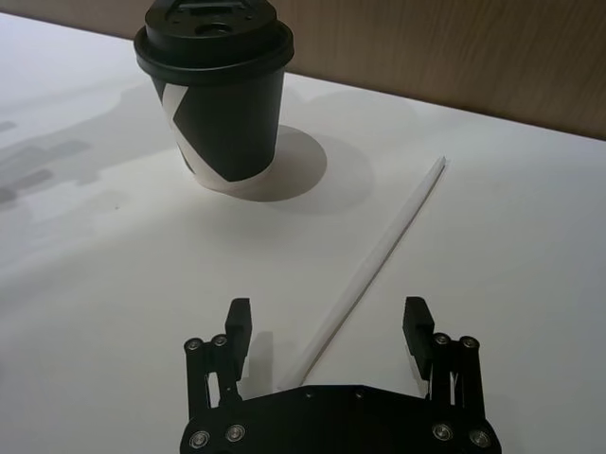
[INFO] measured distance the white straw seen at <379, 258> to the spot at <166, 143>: 19.2 centimeters
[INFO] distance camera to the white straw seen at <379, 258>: 23.7 centimeters
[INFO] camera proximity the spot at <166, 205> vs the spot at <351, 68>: The spot at <166, 205>
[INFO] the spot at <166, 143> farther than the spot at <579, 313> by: 8.0 centimeters
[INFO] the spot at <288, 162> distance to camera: 29.3 centimeters
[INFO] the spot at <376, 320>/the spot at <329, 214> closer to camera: The spot at <376, 320>
